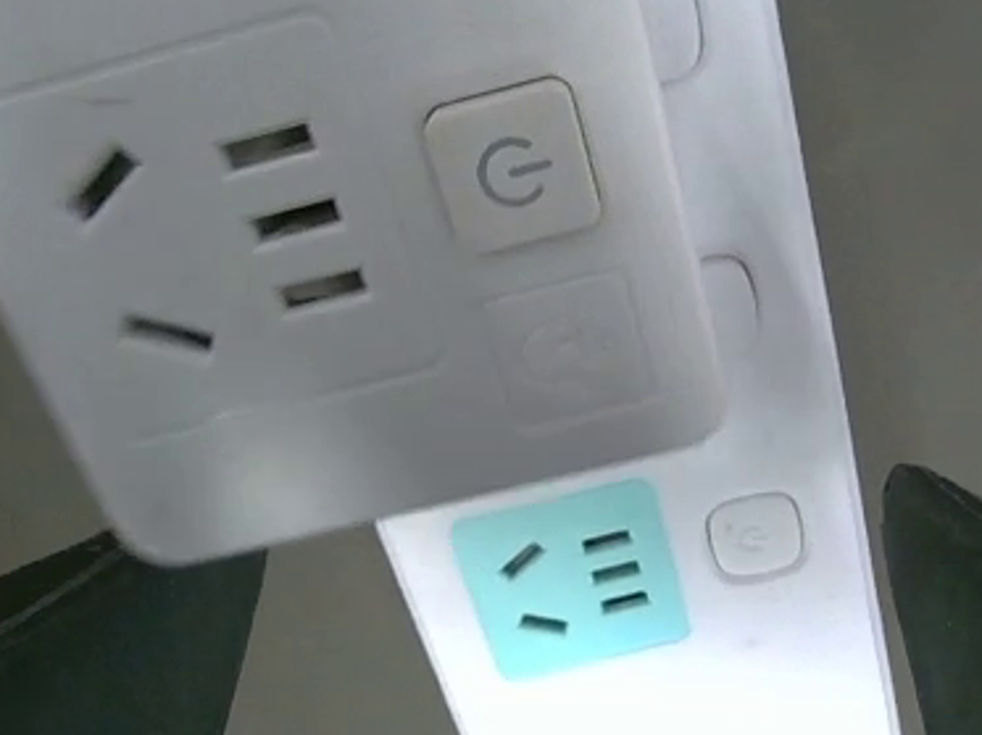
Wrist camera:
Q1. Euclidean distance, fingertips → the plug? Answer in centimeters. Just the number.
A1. 7.8

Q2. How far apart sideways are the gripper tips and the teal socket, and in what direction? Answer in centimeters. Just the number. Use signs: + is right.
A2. 0.2

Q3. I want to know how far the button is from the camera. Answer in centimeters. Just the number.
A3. 8.4

